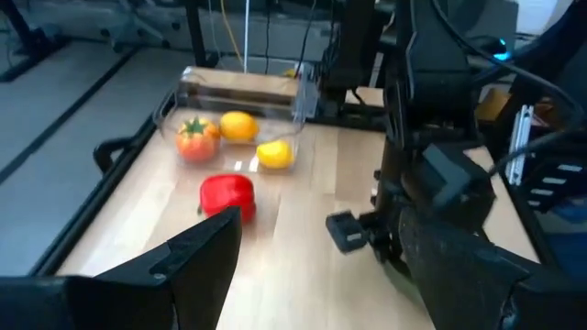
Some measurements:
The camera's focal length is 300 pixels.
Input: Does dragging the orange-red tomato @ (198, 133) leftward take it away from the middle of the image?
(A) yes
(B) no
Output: A
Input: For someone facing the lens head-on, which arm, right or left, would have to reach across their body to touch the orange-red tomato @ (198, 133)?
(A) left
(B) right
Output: A
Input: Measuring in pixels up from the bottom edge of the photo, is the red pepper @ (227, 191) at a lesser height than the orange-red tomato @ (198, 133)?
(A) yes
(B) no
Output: A
